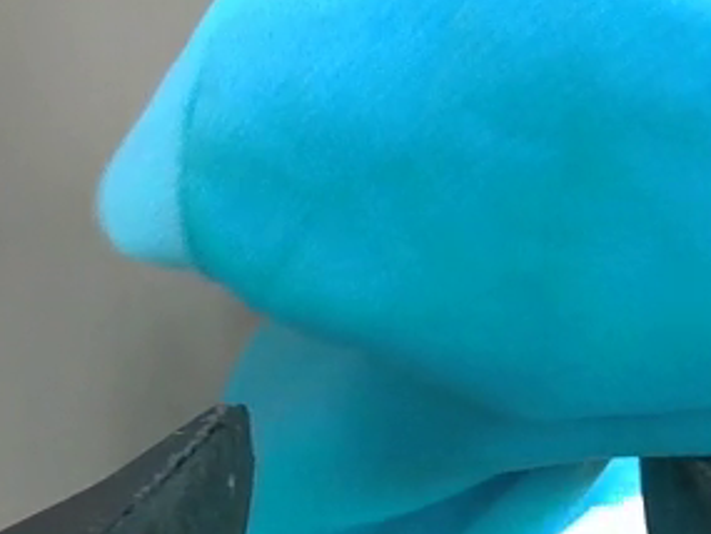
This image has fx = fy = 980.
Operator: Depth to the spot at pixel x=16, y=507, please. Give it in millimetres.
Robot: 327 mm.
Operator: Give an estimate of the distance between the spot at pixel x=133, y=417 and the spot at pixel x=128, y=275. Give it in millimetres.
Robot: 54 mm.
Operator: What is the distance between the camera and the spot at pixel x=133, y=417 in millimetres?
Robot: 358 mm.
Operator: How far do you reckon the spot at pixel x=223, y=477 is from the spot at pixel x=28, y=303 in millimetres?
Robot: 238 mm.
Operator: At what distance from the camera does the spot at pixel x=223, y=477 appear in millimetres?
Robot: 134 mm.
Operator: need distance the spot at pixel x=193, y=510 to the spot at pixel x=218, y=315
Give it in millimetres.
Robot: 276 mm.
Operator: Say the depth of the spot at pixel x=218, y=315. Give it in millimetres.
Robot: 391 mm.
Operator: Is it the spot at pixel x=193, y=510 or the spot at pixel x=28, y=303 that's closer to the camera?
Robot: The spot at pixel x=193, y=510.
